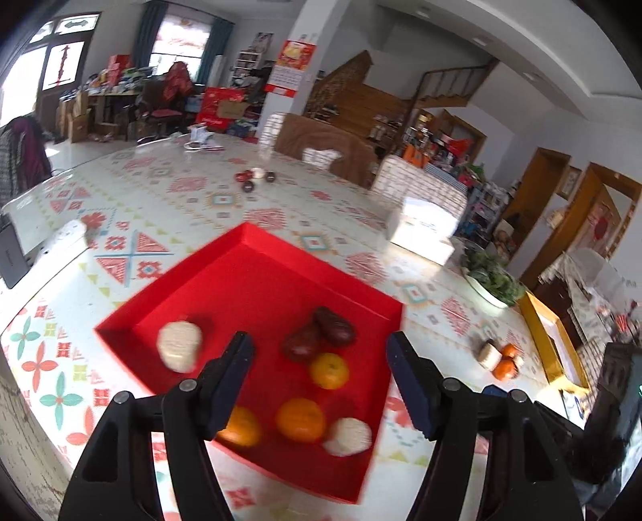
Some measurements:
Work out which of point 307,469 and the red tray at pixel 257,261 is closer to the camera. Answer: Of point 307,469 and the red tray at pixel 257,261, the shallower in depth is point 307,469.
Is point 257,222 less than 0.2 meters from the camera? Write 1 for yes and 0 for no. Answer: 0
